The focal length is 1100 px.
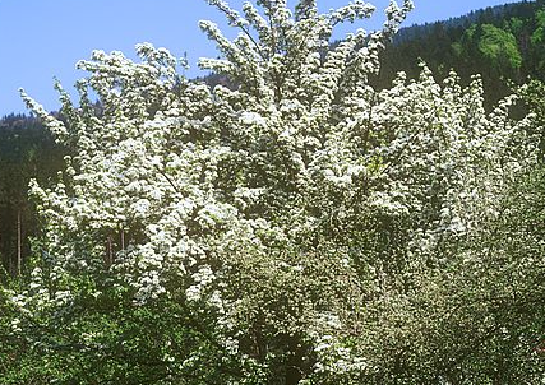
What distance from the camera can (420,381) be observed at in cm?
1825

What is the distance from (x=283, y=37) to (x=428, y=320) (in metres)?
10.4

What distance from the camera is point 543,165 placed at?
1520 centimetres

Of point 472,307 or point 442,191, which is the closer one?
point 472,307

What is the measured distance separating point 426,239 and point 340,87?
5.09m

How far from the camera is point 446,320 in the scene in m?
17.1

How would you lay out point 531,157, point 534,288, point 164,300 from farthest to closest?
point 164,300, point 531,157, point 534,288

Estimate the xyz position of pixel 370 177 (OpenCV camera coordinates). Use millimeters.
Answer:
(2090, -311, 23328)

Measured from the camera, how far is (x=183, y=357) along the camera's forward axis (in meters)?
22.5

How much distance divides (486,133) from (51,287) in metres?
10.6

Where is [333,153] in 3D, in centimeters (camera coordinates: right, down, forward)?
(130, -82, 2325)

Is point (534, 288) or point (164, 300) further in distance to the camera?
point (164, 300)

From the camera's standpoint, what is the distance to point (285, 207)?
23403mm

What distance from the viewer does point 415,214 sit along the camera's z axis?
2324 cm

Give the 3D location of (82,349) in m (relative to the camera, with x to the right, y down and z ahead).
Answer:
(-4.14, 3.43, 23.87)

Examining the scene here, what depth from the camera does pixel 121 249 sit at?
23129 millimetres

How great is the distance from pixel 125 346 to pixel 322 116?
6.62 m

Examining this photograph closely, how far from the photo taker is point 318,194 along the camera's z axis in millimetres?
23228

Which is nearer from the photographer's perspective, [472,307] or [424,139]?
[472,307]

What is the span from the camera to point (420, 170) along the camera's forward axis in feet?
78.8

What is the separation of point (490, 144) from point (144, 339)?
29.1 ft

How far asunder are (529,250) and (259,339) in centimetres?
838

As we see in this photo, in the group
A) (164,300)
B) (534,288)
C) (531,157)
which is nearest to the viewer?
(534,288)
